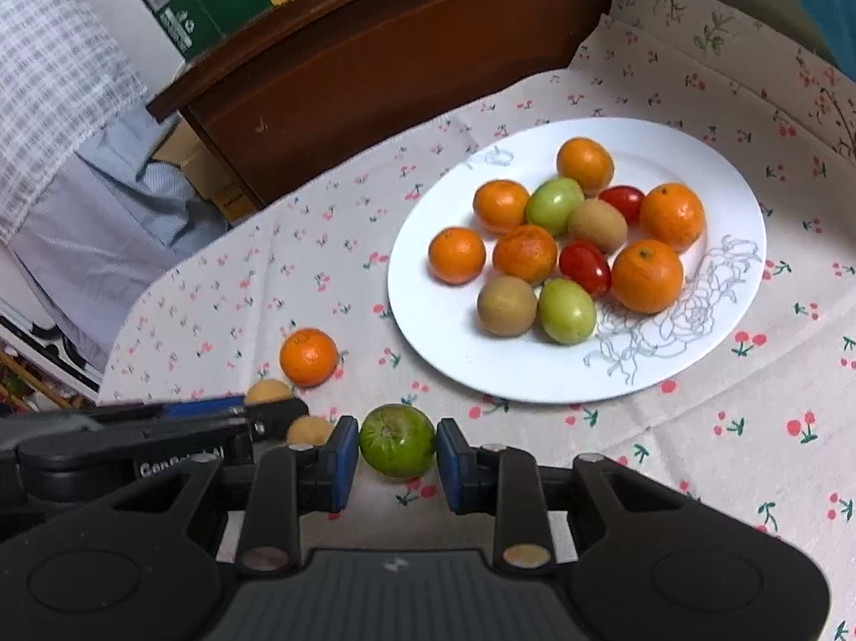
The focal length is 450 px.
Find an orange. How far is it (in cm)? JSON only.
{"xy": [647, 268], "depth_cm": 15.6}
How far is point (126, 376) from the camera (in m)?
0.36
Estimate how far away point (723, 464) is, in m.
0.12
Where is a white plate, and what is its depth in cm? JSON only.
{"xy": [631, 351], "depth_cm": 15.7}
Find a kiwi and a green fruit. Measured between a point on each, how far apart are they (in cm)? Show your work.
Kiwi: pixel (598, 222), depth ≈ 18.9 cm
Green fruit: pixel (395, 440), depth ≈ 13.9 cm
Gap in the image plane ≈ 12.7 cm
Depth gap = 18.9 - 13.9 = 5.0 cm
Total distance = √(gap in the image plane² + depth gap²) = √(12.7² + 5.0²) = 13.6 cm
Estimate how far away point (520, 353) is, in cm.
18.4
